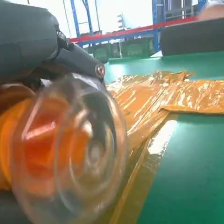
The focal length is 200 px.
[request] Let me know the depth of the spot at pixel <116, 208>. Give it in mm. Leave out the unit.
[reply] 145
[request] Tell me the distance between the camera and the spot at pixel <213, 24>. Give it in mm. Leave out the unit.
[reply] 663
[request] the spot at pixel <215, 26> vs the spot at pixel <147, 91>, which is further away
[reply] spot at pixel <215, 26>
[request] How far from the camera would you say the spot at pixel <198, 51> is? Give it in mm. Leave out the unit.
[reply] 703
[request] For this image, determine the depth of the spot at pixel <178, 40>. Give it in mm. Leave out the unit.
[reply] 709
[request] Say how far the spot at pixel <147, 91> is from the spot at pixel <178, 40>. Give it in mm. Leave out the unit.
[reply] 430
